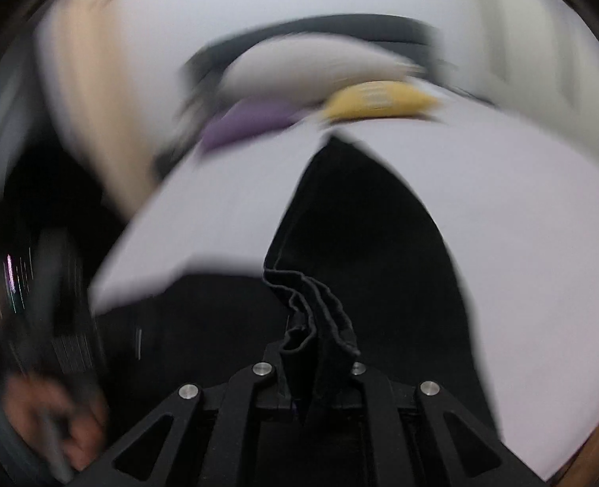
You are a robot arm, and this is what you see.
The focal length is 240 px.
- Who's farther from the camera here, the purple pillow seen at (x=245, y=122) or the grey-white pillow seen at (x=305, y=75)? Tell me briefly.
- Farther: the grey-white pillow
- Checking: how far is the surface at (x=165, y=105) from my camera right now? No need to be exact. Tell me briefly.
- 60 in.
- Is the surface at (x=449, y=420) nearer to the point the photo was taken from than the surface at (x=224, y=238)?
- Yep.
